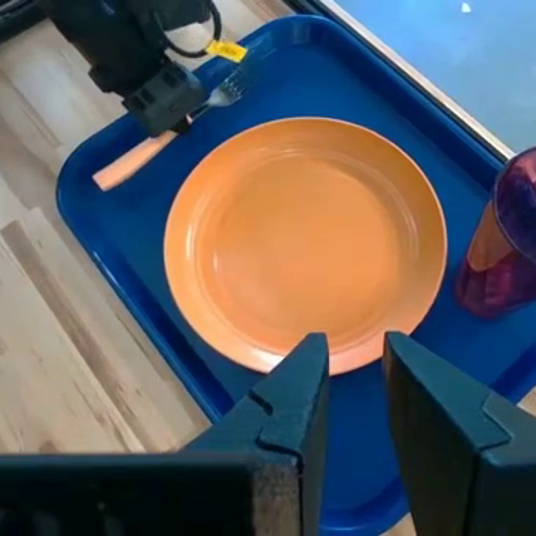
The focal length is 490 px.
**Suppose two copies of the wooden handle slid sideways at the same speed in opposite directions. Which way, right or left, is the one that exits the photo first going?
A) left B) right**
A

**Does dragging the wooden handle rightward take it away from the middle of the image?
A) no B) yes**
A

